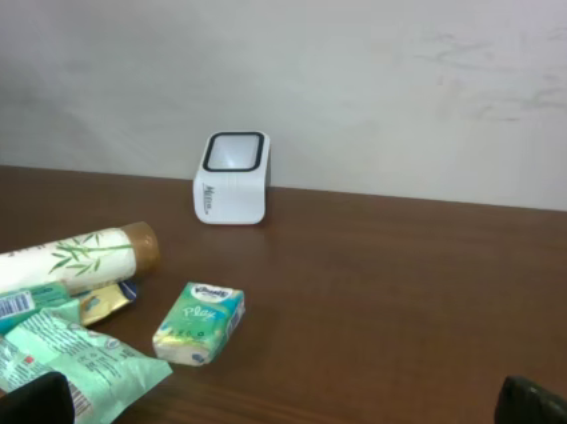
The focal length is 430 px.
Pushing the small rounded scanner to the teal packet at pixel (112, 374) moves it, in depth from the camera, closer
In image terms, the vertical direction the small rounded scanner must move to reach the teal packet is down.
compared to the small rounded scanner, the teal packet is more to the left in this shot.
